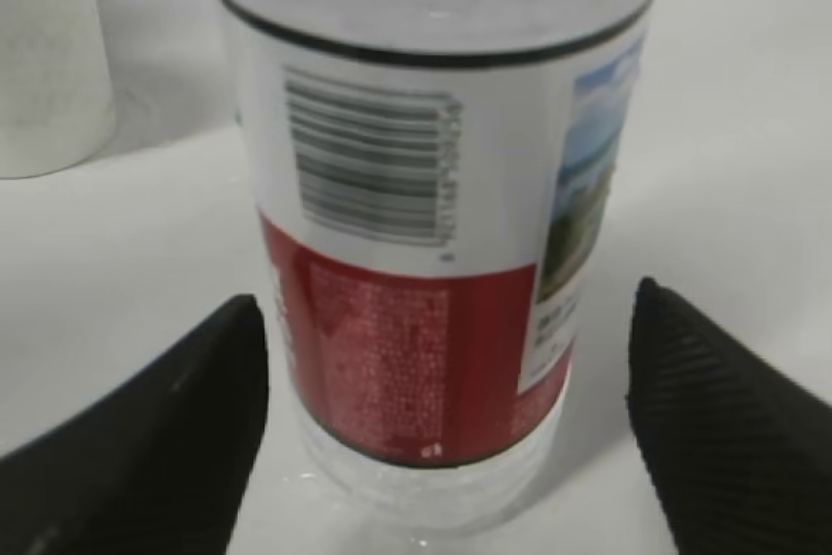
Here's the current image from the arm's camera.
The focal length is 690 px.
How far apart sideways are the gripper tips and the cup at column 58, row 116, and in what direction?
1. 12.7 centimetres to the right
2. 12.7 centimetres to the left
2. 12.7 centimetres to the left
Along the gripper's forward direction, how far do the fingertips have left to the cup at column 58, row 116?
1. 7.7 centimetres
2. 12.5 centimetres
2. 12.5 centimetres
